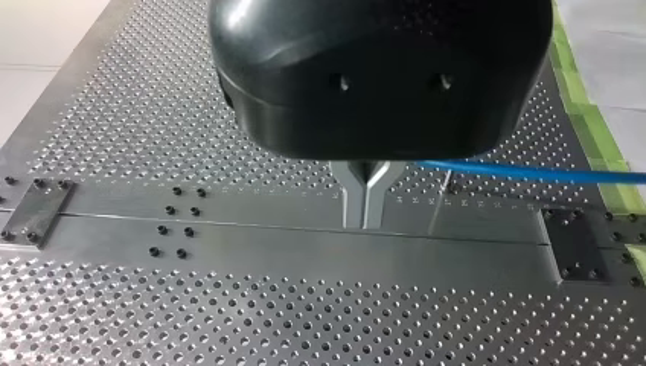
**How far into the scene is the spot at pixel column 194, row 136, counting from the camera? (in centimeters) Format: JSON**
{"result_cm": 64.4}

**Under 97 centimeters from the camera, the spot at pixel column 463, row 211? Format: JSON**
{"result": true}

**How far off is the spot at pixel column 285, row 166 from whoever took this picture? (in centimeters) Format: JSON**
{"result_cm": 61.0}

**Tell me the distance between the camera and the spot at pixel column 6, row 250. (in centimeters) Format: JSON**
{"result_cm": 51.8}

**Depth to the spot at pixel column 515, row 232, please. (in centimeters) Format: JSON**
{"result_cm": 54.7}

**Estimate how far the spot at pixel column 463, row 211 lies from the spot at pixel column 6, row 250 in the physical scene. (in centimeters) Format: JSON**
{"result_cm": 52.9}

**What's the distance from my viewpoint to the spot at pixel column 41, row 272? (in centimeters) Format: JSON**
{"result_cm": 50.1}

